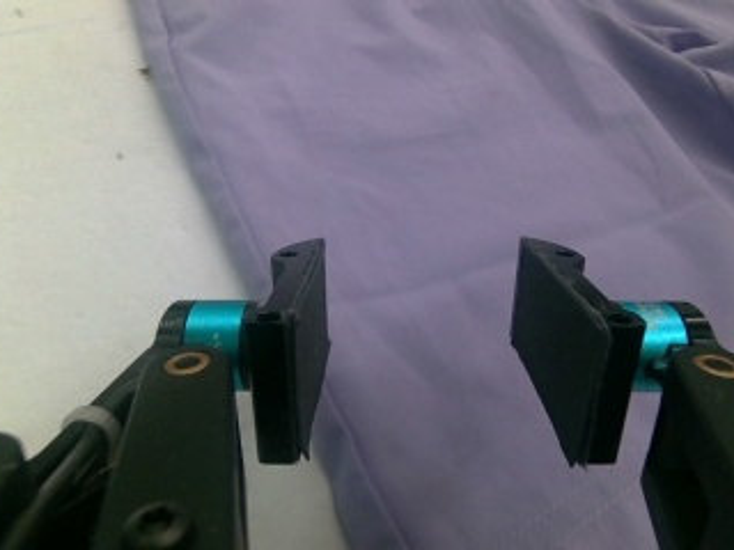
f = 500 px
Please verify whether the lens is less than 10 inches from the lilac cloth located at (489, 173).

Yes

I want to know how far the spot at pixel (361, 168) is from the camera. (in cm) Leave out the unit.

16.7

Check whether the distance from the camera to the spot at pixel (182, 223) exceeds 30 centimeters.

No

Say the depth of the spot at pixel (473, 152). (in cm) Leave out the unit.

18.2

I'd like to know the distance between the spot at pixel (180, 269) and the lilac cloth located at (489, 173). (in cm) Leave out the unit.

10.9

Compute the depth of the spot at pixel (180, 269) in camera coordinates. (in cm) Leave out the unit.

13.4

